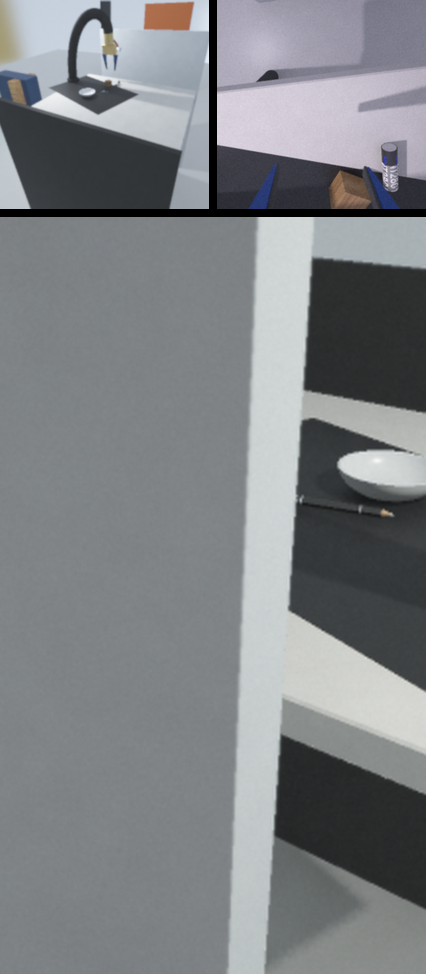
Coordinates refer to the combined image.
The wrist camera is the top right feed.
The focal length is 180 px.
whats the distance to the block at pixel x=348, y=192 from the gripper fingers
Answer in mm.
Looks like 96 mm.

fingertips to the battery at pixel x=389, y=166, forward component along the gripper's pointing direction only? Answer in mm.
That'd be 60 mm.

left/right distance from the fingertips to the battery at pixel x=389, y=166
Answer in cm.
Should be 9.0 cm right.

